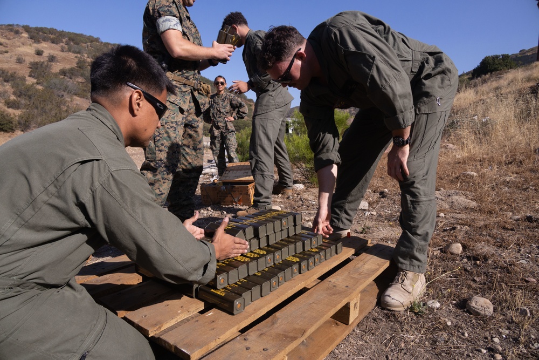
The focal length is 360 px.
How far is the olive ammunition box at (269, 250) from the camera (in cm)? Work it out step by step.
Edge pixels: (264, 246), (278, 262)
Actual size ≈ 15.5 cm
Size in the image = √((278 − 264)² + (262 − 246)²) = 21 px
Distance from the camera = focal length × actual size / size in the image = 360 × 15.5 / 21 = 265.7 cm
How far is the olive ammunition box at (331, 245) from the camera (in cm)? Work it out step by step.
Edge pixels: (321, 245), (342, 248)
Actual size ≈ 17.7 cm
Size in the image = √((342 − 321)² + (248 − 245)²) = 21 px
Distance from the camera = focal length × actual size / size in the image = 360 × 17.7 / 21 = 303.4 cm
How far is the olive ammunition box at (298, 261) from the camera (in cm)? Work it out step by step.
Edge pixels: (289, 256), (305, 272)
Actual size ≈ 16.1 cm
Size in the image = √((305 − 289)² + (272 − 256)²) = 23 px
Distance from the camera = focal length × actual size / size in the image = 360 × 16.1 / 23 = 252.0 cm
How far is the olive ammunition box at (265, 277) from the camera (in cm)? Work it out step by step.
Edge pixels: (258, 271), (276, 289)
Actual size ≈ 16.3 cm
Size in the image = √((276 − 258)² + (289 − 271)²) = 25 px
Distance from the camera = focal length × actual size / size in the image = 360 × 16.3 / 25 = 234.7 cm
